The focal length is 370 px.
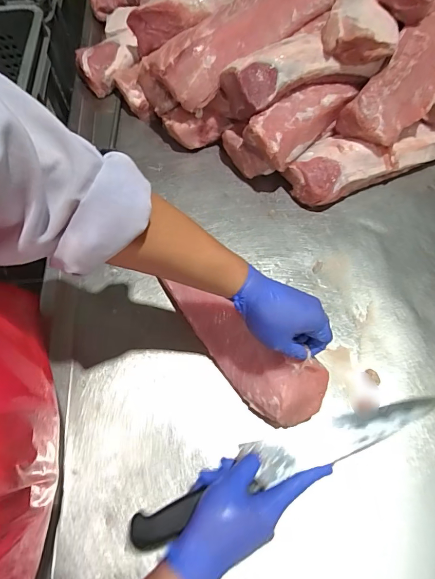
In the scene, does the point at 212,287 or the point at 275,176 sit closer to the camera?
the point at 212,287

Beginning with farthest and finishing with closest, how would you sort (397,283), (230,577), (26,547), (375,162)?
(375,162)
(397,283)
(230,577)
(26,547)

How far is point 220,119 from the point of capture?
739 mm

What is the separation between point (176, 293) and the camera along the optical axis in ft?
1.825

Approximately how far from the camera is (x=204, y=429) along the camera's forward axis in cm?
50.8

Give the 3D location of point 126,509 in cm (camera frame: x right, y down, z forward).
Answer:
(-10.9, 26.0, 46.4)

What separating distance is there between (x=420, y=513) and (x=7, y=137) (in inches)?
22.47

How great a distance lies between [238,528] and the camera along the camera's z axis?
362 mm

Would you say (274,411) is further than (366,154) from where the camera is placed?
No

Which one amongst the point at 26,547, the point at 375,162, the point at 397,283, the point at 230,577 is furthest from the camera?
the point at 375,162

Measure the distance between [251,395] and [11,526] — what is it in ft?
0.955

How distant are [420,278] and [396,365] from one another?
0.163 meters

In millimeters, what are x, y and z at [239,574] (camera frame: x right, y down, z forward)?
(25, 322, 448)

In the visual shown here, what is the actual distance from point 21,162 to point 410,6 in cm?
75.9

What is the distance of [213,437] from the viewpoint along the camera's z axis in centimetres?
50.3

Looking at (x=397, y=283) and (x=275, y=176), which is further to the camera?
(x=275, y=176)

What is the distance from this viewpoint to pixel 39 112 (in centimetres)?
29.8

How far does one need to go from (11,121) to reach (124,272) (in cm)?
36.8

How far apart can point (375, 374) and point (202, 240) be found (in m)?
0.329

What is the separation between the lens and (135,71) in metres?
0.776

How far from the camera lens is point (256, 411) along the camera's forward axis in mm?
504

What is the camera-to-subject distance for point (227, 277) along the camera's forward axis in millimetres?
403

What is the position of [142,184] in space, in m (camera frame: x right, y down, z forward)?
(-0.071, -0.099, 0.344)
